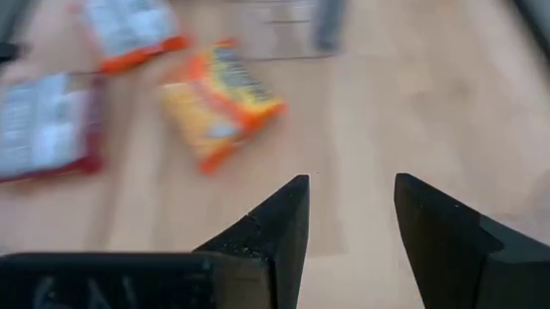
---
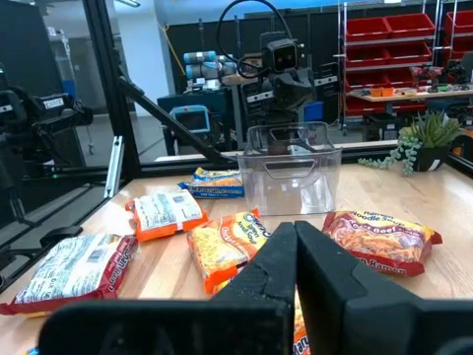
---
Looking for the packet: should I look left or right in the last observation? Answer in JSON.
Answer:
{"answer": "right"}
